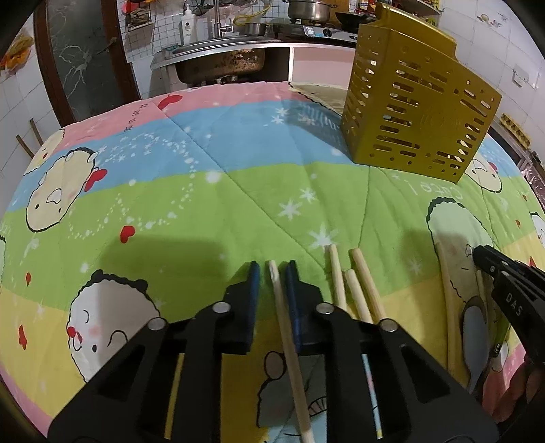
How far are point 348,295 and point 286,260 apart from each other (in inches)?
1.72

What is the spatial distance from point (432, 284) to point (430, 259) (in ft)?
0.064

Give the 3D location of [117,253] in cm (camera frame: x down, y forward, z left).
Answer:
(2.6, 12.1, 11.3)

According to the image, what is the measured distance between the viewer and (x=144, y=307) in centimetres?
10.2

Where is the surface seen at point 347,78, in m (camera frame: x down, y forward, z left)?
(-0.836, 1.013, -0.452)

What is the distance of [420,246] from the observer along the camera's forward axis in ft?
0.416

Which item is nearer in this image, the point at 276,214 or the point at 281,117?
the point at 276,214

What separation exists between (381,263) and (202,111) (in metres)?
0.243

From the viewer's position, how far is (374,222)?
0.461 ft

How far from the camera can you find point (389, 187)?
161 millimetres

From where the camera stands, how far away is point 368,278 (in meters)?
0.114

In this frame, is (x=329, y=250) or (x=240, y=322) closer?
(x=240, y=322)

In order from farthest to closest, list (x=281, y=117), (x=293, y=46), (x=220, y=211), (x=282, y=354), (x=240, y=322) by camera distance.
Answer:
(x=293, y=46)
(x=281, y=117)
(x=220, y=211)
(x=282, y=354)
(x=240, y=322)

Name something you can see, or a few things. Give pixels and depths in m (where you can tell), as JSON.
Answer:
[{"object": "cartoon quilt", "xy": [204, 191], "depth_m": 0.153}, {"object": "spoon", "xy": [473, 337]}]

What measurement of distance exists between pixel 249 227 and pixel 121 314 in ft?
0.344

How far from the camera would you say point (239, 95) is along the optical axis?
9.63 inches

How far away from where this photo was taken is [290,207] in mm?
147

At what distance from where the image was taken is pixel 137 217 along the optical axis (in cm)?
13.8
